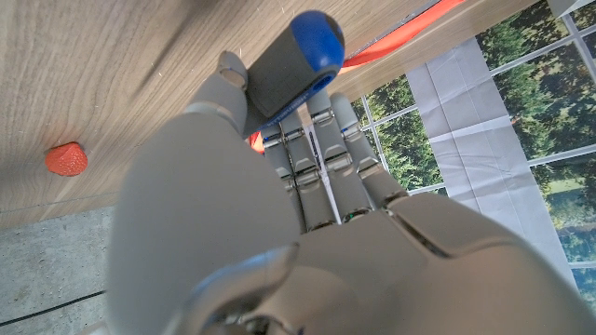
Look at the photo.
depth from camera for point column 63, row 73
0.197 m
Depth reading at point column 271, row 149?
0.137 m
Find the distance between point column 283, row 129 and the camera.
0.138 m
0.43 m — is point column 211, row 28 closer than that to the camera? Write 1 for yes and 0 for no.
1
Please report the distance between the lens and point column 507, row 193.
0.459 m
